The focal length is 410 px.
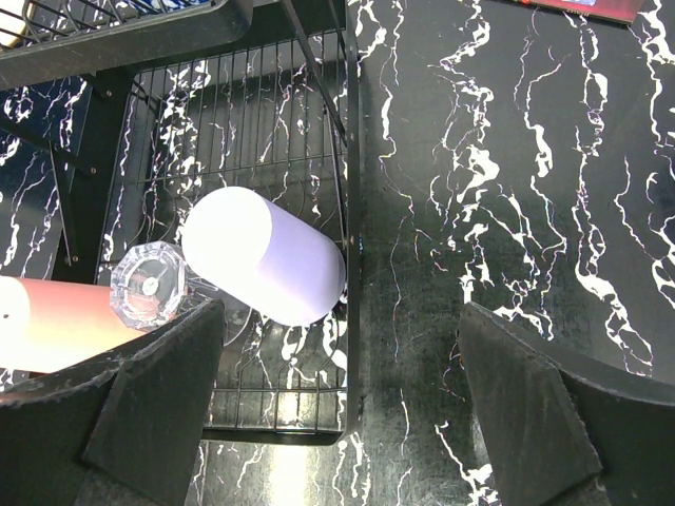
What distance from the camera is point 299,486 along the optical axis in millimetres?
345

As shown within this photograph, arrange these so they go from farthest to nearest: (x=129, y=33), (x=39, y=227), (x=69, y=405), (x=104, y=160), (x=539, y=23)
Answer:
1. (x=39, y=227)
2. (x=104, y=160)
3. (x=539, y=23)
4. (x=129, y=33)
5. (x=69, y=405)

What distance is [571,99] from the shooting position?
0.376 metres

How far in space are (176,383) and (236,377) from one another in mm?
293

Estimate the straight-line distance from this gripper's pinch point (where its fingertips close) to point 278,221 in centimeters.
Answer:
11.9

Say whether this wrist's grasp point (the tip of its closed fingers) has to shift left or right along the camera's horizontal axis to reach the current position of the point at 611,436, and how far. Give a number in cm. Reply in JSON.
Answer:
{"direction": "right", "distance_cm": 4.3}

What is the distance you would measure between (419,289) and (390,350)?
0.059m

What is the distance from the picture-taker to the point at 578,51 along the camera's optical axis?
38.7 cm

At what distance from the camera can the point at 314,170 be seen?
423mm

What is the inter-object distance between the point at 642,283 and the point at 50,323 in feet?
1.452

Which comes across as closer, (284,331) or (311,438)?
(311,438)

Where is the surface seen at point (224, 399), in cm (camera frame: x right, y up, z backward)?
(-10.9, -13.1, -38.2)

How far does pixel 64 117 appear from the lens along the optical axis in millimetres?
540

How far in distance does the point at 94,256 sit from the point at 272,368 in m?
0.243

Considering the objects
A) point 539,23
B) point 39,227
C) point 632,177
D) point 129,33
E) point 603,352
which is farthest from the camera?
point 39,227

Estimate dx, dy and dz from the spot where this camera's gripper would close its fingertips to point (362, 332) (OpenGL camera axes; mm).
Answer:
(20, -47, -217)

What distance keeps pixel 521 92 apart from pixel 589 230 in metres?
0.147

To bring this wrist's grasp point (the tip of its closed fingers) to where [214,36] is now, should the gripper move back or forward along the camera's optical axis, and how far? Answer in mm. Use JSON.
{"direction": "forward", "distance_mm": 31}

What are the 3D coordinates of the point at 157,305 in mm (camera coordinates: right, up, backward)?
(-134, -35, -298)

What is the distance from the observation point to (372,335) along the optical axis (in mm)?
362

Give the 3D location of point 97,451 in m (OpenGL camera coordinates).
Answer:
(-0.044, -0.035, -0.074)

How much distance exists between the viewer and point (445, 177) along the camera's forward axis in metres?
0.386

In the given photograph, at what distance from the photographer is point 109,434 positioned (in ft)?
0.255

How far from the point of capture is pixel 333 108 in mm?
345

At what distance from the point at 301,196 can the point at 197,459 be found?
265 millimetres

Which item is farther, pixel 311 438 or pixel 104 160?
pixel 104 160
